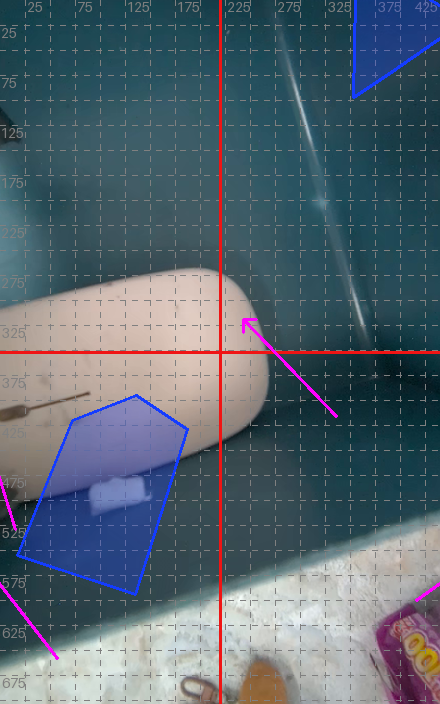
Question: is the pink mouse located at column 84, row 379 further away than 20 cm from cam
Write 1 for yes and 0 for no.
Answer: 0

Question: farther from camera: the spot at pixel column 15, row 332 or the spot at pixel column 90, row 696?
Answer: the spot at pixel column 90, row 696

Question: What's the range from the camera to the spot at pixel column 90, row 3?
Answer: 10.8 cm

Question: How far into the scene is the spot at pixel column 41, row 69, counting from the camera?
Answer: 10.8 cm

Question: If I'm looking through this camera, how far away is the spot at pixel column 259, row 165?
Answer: 12.3 cm

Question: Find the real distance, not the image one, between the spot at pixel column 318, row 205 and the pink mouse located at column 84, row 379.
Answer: 10.0 cm

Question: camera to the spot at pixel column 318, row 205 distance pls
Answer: 12.9 cm

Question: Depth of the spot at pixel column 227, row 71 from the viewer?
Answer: 11.7 cm

